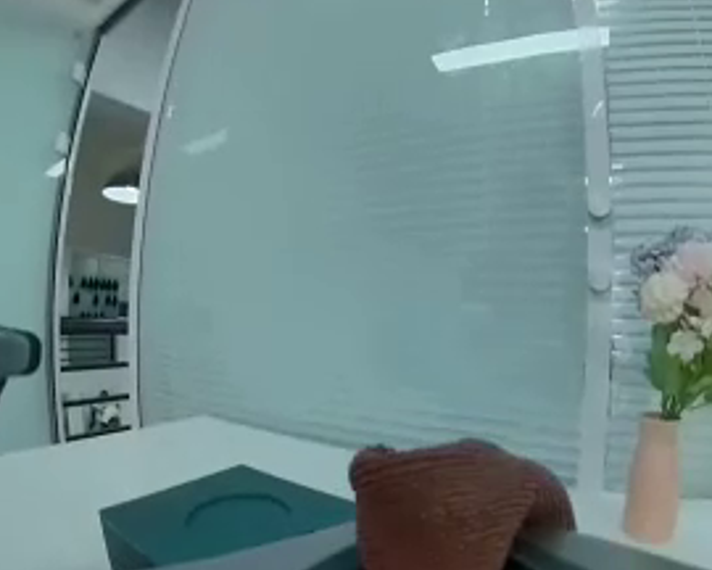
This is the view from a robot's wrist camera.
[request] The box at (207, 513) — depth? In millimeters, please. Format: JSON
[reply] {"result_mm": 292}
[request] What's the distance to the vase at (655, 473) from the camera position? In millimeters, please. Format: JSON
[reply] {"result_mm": 293}
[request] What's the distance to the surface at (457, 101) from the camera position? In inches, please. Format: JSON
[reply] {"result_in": 24}
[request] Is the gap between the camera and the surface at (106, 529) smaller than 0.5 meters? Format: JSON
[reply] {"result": true}
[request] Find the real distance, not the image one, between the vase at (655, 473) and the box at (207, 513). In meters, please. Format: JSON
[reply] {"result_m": 0.42}
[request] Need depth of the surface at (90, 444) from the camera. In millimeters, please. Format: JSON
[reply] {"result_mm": 629}
